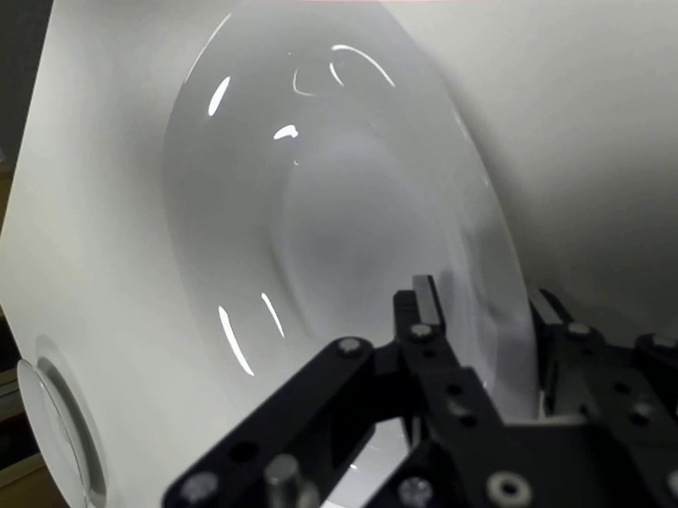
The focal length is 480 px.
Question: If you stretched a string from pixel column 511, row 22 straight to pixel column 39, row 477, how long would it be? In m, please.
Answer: around 3.976 m

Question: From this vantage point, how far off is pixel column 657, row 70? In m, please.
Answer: around 0.130 m

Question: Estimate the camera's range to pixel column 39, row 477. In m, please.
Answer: around 3.264 m

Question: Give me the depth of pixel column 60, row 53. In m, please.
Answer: around 0.435 m

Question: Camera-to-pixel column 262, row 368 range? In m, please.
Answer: around 0.304 m

